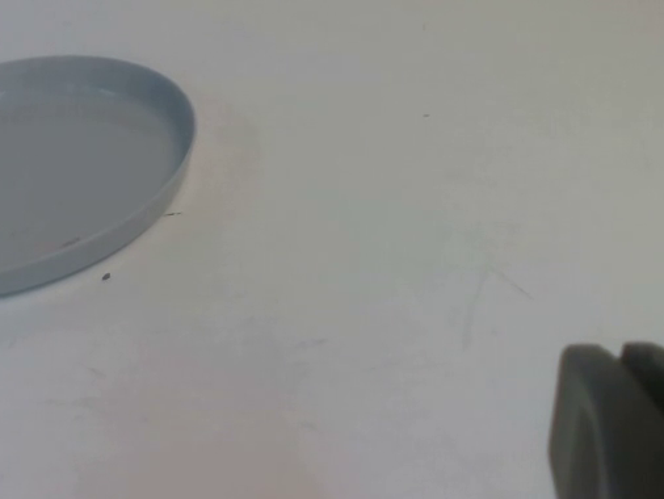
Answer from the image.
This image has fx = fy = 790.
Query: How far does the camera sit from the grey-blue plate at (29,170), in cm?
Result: Its depth is about 41.8 cm.
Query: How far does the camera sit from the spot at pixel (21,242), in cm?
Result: Its depth is about 37.1 cm.
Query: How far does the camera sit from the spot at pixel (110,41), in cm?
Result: Its depth is about 54.2 cm.
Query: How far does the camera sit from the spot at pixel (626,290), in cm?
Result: Its depth is about 32.8 cm.
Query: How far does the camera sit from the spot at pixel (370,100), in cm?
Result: Its depth is about 46.0 cm.
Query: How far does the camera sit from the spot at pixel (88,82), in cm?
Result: Its depth is about 47.6 cm.
